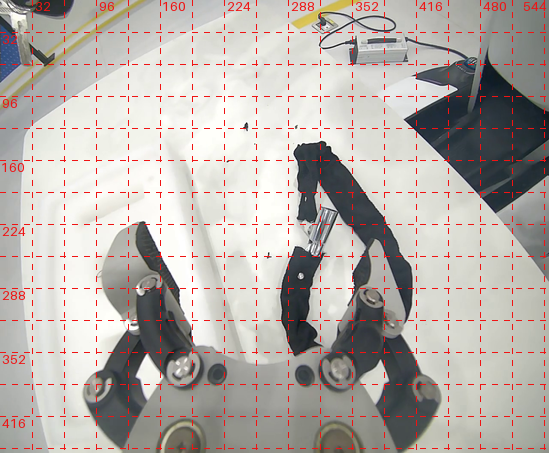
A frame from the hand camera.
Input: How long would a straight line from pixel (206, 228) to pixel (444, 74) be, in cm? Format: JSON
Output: {"result_cm": 80.5}
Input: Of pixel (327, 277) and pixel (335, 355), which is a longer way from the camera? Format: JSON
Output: {"result": "pixel (327, 277)"}
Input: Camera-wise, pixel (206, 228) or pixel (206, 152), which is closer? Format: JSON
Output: {"result": "pixel (206, 228)"}
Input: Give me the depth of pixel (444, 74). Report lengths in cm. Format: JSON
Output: {"result_cm": 54.5}
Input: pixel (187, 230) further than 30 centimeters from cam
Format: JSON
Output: {"result": false}
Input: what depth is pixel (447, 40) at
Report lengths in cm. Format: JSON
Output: {"result_cm": 102.1}
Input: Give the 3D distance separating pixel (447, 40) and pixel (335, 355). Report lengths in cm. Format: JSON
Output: {"result_cm": 179.8}
